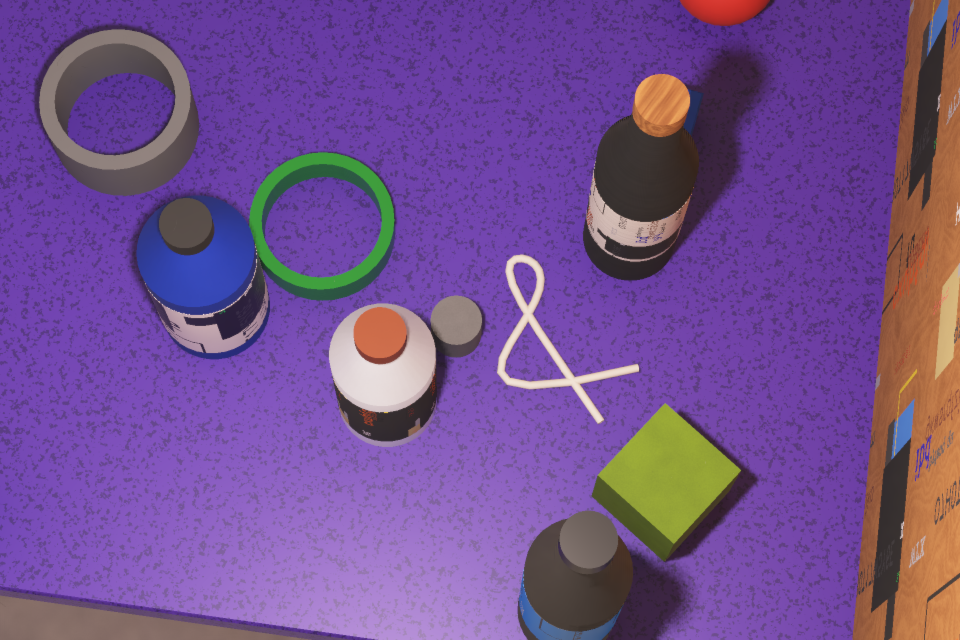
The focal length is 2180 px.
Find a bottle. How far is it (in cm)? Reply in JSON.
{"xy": [204, 276], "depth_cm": 125.3}
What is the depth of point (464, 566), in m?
1.340
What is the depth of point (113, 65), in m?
1.416
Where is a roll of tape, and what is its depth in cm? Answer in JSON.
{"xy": [96, 66], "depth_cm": 140.9}
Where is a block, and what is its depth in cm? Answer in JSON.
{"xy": [664, 482], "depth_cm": 129.4}
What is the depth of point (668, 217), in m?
1.286
